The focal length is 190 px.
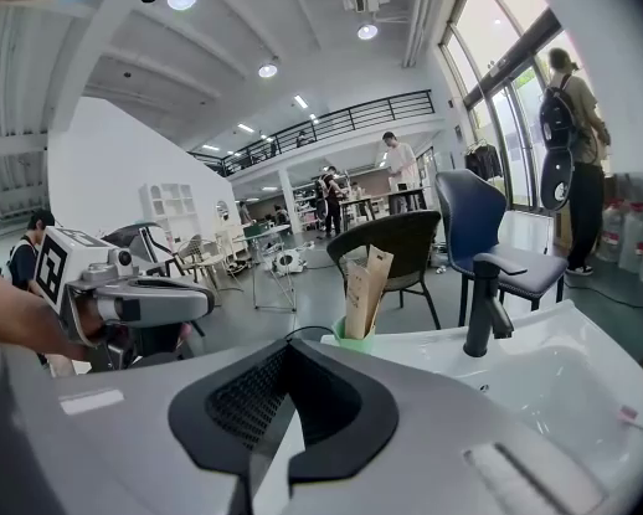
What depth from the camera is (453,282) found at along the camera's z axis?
1.368 metres

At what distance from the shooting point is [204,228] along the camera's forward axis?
11.207ft

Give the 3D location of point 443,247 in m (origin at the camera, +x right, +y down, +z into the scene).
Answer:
(1.243, -0.090, 1.779)

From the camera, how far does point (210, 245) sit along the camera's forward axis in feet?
10.130

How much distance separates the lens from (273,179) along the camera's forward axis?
18.460 ft

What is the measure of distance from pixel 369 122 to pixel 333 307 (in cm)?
548.0

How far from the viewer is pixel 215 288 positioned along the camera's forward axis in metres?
2.290

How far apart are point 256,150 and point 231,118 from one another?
4.327ft

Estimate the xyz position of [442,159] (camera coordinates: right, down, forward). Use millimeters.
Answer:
(3588, -2764, 4698)

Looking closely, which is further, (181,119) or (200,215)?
(181,119)

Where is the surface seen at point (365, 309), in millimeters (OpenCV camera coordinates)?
(61, 72, 257)

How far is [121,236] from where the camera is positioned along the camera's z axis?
113.6cm

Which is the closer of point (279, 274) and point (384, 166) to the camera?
point (279, 274)

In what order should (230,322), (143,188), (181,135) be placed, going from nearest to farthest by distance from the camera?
(230,322) → (143,188) → (181,135)

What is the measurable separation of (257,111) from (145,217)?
4.500 metres

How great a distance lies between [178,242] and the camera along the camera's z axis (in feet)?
8.849

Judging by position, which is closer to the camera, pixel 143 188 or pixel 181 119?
pixel 143 188

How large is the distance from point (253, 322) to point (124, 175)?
9.806 ft

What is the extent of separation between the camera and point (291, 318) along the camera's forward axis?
1.385m

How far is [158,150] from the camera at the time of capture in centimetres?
240.7

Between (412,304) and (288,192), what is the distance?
4.934 metres

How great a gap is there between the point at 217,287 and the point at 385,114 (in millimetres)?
5949

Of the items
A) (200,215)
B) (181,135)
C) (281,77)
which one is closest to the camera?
(200,215)
